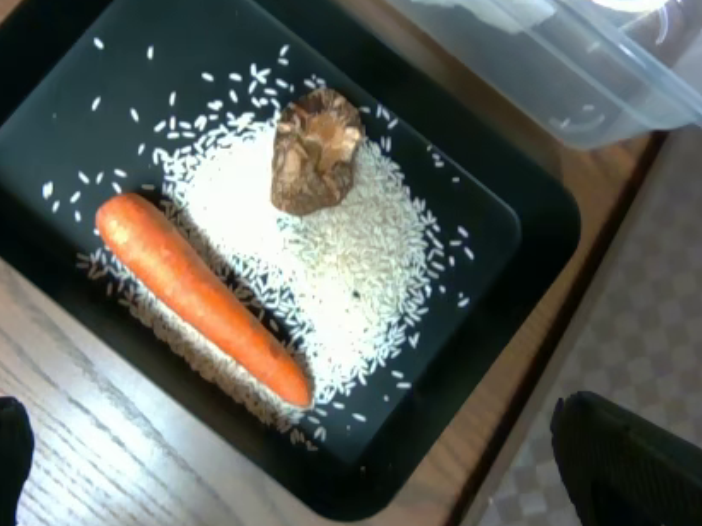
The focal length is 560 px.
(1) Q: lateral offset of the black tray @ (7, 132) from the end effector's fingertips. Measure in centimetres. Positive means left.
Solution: 14.7
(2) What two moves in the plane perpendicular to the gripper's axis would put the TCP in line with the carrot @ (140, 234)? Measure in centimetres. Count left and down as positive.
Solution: 6.9, 4.1
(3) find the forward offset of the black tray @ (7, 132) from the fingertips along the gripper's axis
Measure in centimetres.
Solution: 20.5
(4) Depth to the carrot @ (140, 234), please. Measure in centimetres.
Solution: 25.1
